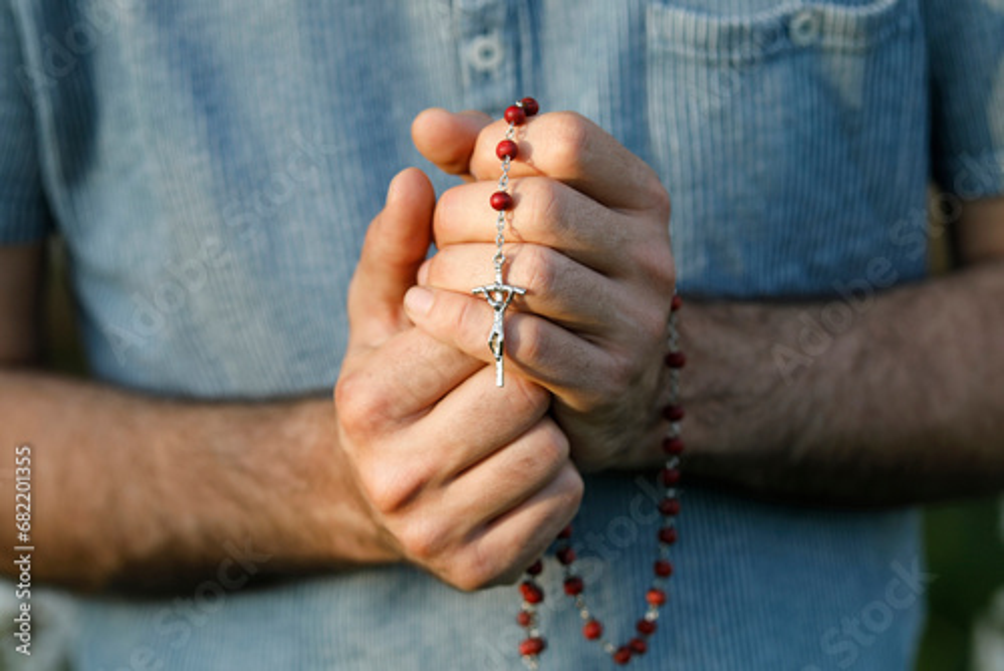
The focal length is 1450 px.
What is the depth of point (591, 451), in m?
0.566
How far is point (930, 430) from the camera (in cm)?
65.0
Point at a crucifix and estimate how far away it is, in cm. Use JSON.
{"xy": [498, 326], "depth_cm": 50.7}
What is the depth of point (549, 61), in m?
0.634
